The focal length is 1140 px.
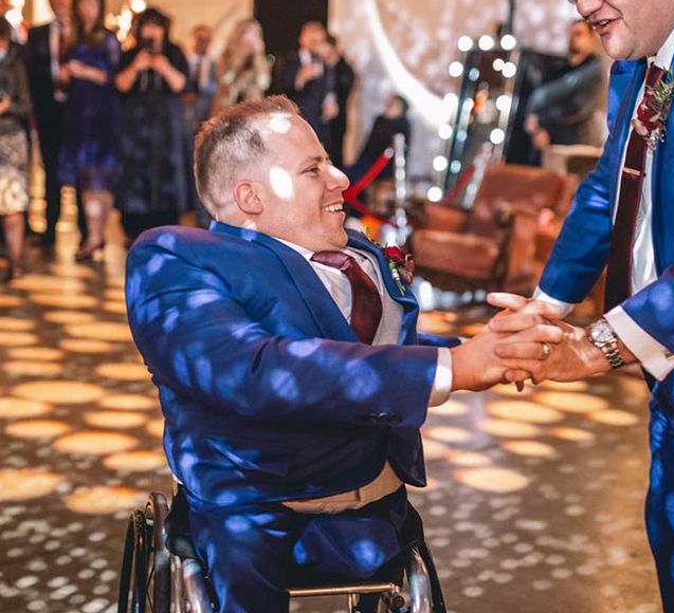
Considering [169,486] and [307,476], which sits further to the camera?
[169,486]

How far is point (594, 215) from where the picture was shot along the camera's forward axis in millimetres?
2057

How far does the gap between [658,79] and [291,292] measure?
2.16ft

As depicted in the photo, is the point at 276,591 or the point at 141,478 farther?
the point at 141,478

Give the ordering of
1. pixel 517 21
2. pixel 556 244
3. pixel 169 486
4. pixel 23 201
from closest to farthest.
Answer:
pixel 556 244
pixel 169 486
pixel 23 201
pixel 517 21

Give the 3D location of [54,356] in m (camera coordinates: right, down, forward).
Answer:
(-1.23, 0.22, 4.97)

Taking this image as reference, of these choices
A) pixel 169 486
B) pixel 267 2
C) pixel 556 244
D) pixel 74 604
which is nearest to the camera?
pixel 556 244

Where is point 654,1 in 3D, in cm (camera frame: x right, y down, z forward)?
(48, -46, 172)

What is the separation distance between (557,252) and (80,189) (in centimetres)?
616

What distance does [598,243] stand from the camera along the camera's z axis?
2083mm

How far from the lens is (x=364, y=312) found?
1.78m

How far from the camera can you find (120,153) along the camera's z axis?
7.72 m

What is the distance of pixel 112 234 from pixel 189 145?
1.57 meters

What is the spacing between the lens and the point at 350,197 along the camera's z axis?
9.18m

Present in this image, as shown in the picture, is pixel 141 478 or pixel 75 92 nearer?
pixel 141 478

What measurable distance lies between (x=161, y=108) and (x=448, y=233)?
2.11 meters

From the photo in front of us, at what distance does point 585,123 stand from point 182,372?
699 centimetres

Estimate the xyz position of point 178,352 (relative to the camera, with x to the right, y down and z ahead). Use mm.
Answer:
(-221, 64, 1587)

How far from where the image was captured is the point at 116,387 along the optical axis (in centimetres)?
456

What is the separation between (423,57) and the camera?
10.7 meters

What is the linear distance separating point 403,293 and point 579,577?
144cm

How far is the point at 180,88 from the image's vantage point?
748 centimetres

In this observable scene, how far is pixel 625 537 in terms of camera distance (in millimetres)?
3259
